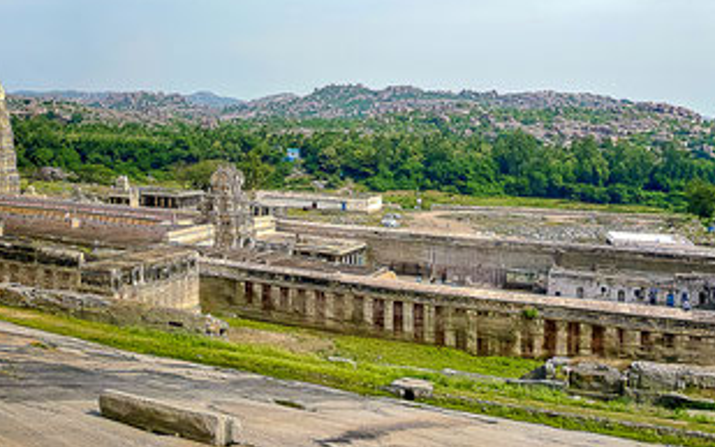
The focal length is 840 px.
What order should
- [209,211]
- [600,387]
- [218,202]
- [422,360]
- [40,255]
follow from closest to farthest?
[600,387]
[422,360]
[40,255]
[218,202]
[209,211]

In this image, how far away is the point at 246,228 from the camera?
4880 centimetres

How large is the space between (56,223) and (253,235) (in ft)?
43.9

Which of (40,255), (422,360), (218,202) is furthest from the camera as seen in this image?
(218,202)

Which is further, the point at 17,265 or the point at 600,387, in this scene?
the point at 17,265

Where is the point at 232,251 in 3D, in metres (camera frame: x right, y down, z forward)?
(-6.46, 1.50, 44.71)

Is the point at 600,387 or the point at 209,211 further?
the point at 209,211

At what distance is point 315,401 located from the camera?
714 inches

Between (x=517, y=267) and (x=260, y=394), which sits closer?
(x=260, y=394)

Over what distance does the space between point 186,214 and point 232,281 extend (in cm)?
1906

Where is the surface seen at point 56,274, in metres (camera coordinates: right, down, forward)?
(-13.21, 2.31, 38.46)

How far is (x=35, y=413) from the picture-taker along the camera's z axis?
1401 cm

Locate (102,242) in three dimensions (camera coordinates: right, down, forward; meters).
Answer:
(-13.78, 1.08, 47.30)

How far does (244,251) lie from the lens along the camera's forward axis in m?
44.9

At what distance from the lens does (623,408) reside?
20.5 metres

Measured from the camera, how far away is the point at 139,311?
30.6 meters

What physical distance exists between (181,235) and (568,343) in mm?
25839

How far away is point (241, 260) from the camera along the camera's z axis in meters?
42.6

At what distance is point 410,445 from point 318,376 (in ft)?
26.2

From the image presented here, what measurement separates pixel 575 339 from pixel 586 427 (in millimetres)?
14467

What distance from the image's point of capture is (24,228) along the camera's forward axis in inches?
2077

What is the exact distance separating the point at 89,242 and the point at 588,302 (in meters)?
28.4

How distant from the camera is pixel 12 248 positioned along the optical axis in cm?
4074
